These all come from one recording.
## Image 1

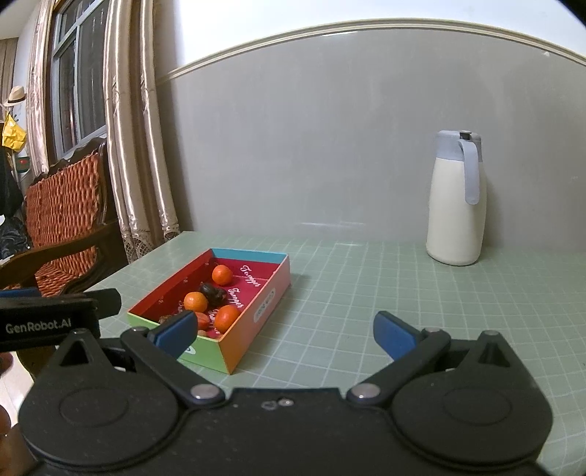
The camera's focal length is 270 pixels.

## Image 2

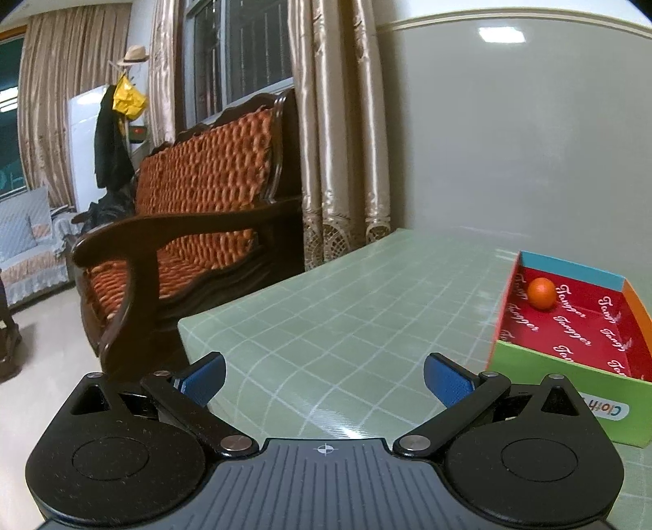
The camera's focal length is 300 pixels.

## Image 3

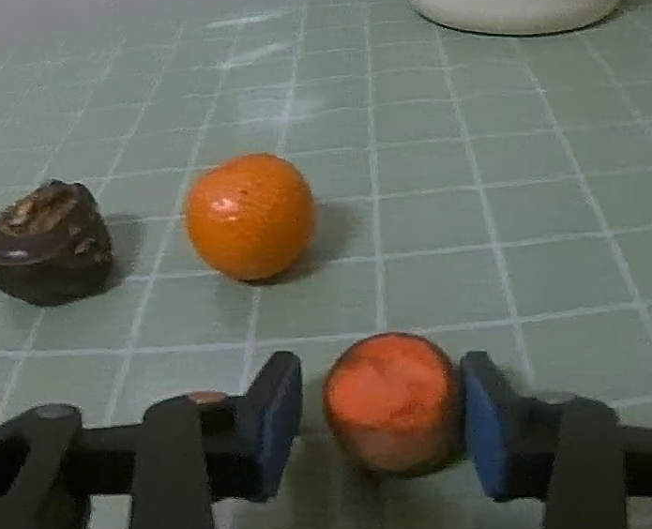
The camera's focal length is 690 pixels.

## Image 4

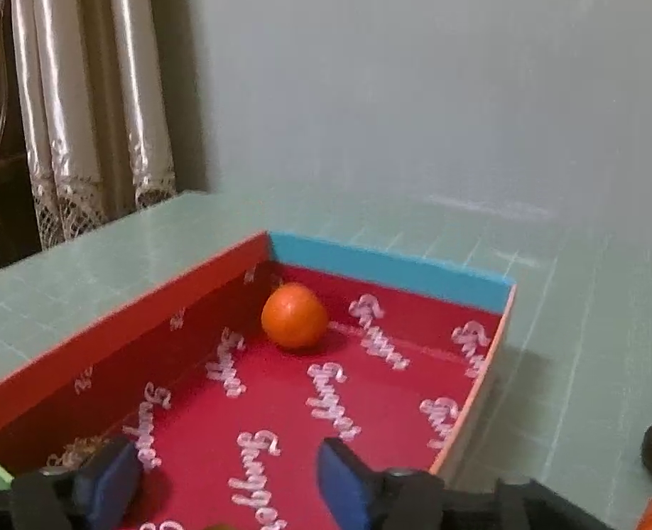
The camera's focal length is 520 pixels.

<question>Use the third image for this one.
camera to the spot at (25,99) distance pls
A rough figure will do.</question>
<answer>about 36 cm</answer>
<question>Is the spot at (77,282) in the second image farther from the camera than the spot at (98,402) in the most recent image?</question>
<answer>yep</answer>
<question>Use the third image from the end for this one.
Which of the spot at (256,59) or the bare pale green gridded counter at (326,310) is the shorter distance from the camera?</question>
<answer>the bare pale green gridded counter at (326,310)</answer>
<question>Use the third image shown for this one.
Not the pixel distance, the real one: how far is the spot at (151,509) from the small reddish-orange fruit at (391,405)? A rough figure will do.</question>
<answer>about 6 cm</answer>
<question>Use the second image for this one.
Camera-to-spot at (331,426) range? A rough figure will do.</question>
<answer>about 19 cm</answer>
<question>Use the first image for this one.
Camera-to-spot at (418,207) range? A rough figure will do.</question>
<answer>about 58 cm</answer>
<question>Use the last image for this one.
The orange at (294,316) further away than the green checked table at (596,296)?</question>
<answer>nope</answer>
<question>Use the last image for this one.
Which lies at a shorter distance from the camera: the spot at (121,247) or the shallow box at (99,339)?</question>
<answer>the shallow box at (99,339)</answer>
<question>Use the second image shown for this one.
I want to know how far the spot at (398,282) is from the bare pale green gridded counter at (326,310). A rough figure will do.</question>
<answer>about 12 cm</answer>
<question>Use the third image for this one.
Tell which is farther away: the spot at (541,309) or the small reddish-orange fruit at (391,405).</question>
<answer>the spot at (541,309)</answer>
